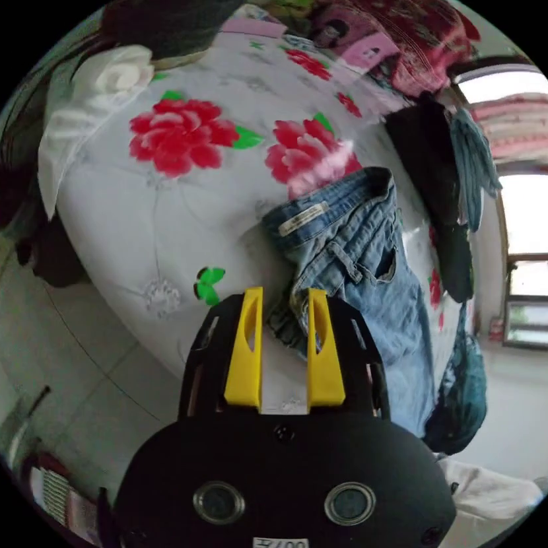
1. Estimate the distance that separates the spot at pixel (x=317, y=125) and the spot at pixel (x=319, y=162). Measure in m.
My estimate is 0.088 meters.
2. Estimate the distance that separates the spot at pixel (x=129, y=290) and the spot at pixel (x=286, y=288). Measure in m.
My estimate is 0.160 meters.
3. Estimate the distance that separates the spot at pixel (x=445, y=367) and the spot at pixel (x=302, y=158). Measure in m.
My estimate is 1.093 meters.
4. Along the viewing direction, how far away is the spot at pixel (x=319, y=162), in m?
It's about 0.253 meters away.
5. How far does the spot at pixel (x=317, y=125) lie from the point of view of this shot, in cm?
It's about 26.0 centimeters away.
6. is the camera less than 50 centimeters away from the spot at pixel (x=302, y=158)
Yes.
